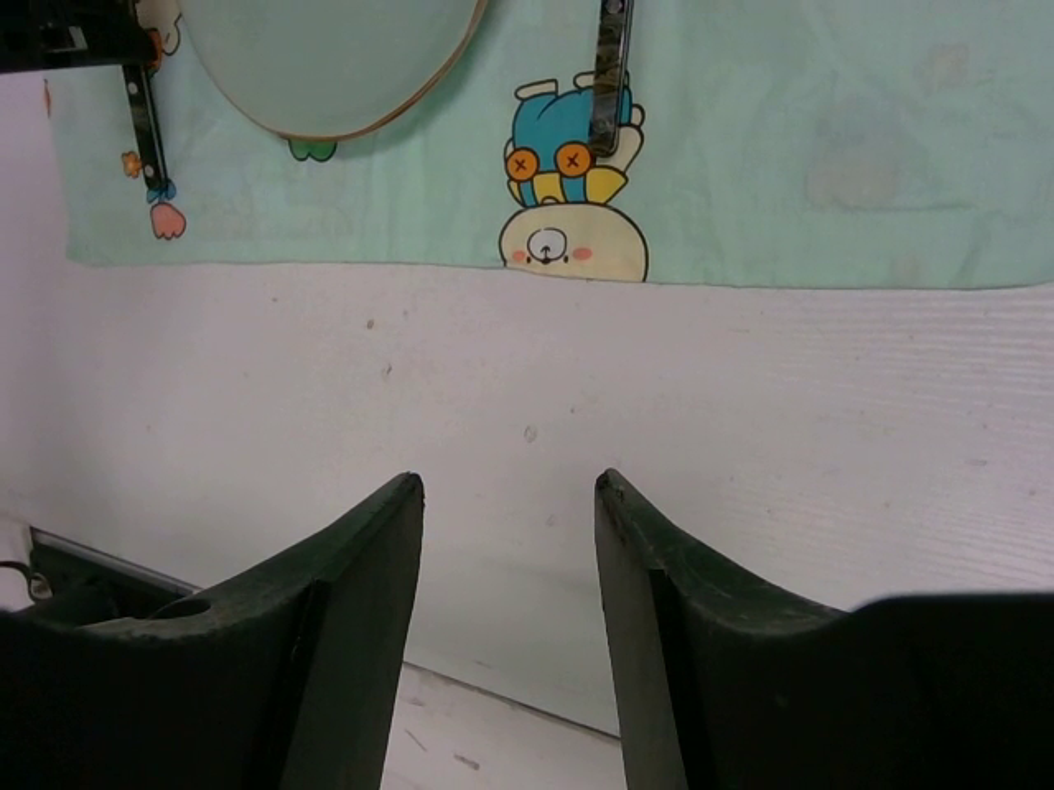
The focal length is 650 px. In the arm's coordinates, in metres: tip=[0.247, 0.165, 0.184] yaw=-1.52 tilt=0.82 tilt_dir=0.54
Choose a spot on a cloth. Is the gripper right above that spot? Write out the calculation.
Cloth: at (817, 144)
Where the gripper would land: (678, 386)
Error right in the picture: about 0.052 m
Error up in the picture: about 0.096 m
Picture right, in the arm's axes = (cos(yaw), sin(yaw)) = (cos(-1.52), sin(-1.52)) = (0.051, -0.999)
Picture up, in the arm's axes = (-sin(yaw), cos(yaw)) = (0.999, 0.051)
Move = error right * picture right + error up * picture up = 0.052 * (0.051, -0.999) + 0.096 * (0.999, 0.051) = (0.099, -0.047) m
Goal = tip + move = (0.247, 0.165) + (0.099, -0.047) = (0.346, 0.118) m
Length of the move = sqrt(0.099^2 + (-0.047)^2) = 0.110 m
Lined up (within 0.02 m)? 0.110 >= 0.02, so no
